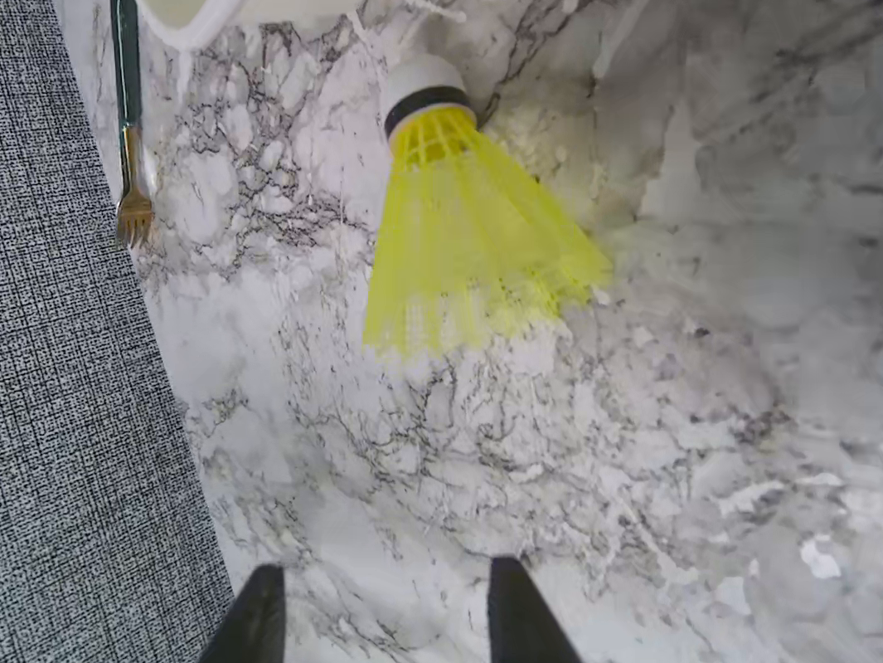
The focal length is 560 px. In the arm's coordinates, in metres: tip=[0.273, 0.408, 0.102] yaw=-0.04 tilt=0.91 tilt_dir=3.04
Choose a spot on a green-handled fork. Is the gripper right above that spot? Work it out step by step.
Green-handled fork: at (133, 220)
Going straight down, the gripper lands at: (659, 402)
Gap right in the picture ≈ -0.406 m
Gap up in the picture ≈ -0.050 m, ignoring height (the point only appears above the landing spot because of the viewpoint)
Picture right, in the arm's axes = (cos(yaw), sin(yaw)) = (cos(-0.04), sin(-0.04)) = (0.999, -0.040)
Picture up, in the arm's axes = (-sin(yaw), cos(yaw)) = (0.040, 0.999)
Move = gap right * picture right + gap up * picture up = -0.406 * (0.999, -0.040) + (-0.050) * (0.040, 0.999) = (-0.408, -0.034) m
Goal = tip + move = (0.273, 0.408) + (-0.408, -0.034) = (-0.135, 0.374) m
Length of the move = sqrt((-0.408)^2 + (-0.034)^2) = 0.409 m
Lined up (within 0.02 m)? 0.409 >= 0.02, so no
